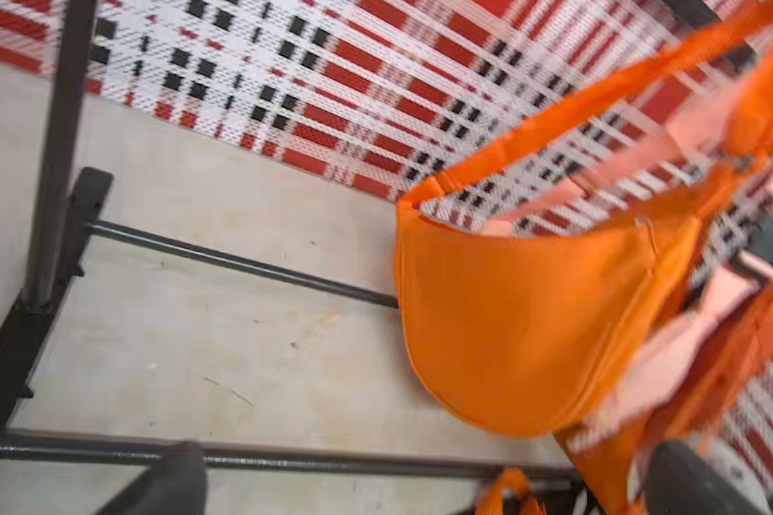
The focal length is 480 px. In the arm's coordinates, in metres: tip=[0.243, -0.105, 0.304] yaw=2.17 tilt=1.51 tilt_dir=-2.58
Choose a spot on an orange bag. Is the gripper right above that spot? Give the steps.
Orange bag: at (527, 316)
Spot straight below the gripper: below the picture
Offset right in the picture ≈ 0.188 m
Offset up in the picture ≈ 0.254 m
Picture right, in the arm's axes = (cos(yaw), sin(yaw)) = (cos(2.17), sin(2.17)) = (-0.564, 0.826)
Picture up, in the arm's axes = (-sin(yaw), cos(yaw)) = (-0.826, -0.564)
Move = offset right * picture right + offset up * picture up = 0.188 * (-0.564, 0.826) + 0.254 * (-0.826, -0.564) = (-0.316, 0.012) m
New position = tip + move = (0.243, -0.105) + (-0.316, 0.012) = (-0.073, -0.093) m
Distance to move = sqrt((-0.316)^2 + 0.012^2) = 0.316 m
Lined up (within 0.02 m)? 0.316 >= 0.02, so no
